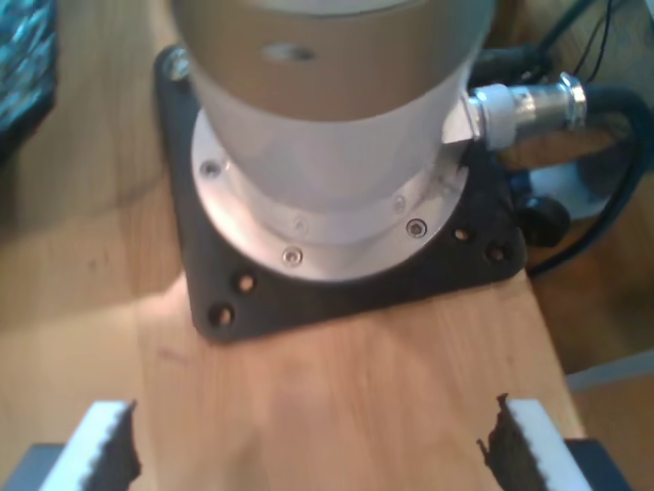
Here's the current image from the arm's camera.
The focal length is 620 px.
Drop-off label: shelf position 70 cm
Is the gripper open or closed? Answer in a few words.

It is open.

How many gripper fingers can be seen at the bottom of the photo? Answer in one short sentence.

Two gripper fingers can be seen.

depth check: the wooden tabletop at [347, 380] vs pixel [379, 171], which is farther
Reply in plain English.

The more distant is the wooden tabletop at [347, 380].

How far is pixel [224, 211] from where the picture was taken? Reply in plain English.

The camera is 26.5 centimeters from pixel [224, 211].

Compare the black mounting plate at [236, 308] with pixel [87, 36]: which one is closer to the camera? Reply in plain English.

It looks like the black mounting plate at [236, 308] is nearer.

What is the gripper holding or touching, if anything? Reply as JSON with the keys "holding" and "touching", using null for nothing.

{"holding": null, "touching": null}

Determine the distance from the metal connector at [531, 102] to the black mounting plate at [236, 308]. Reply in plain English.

14.6 centimeters or so.

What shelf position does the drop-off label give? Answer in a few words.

70 cm

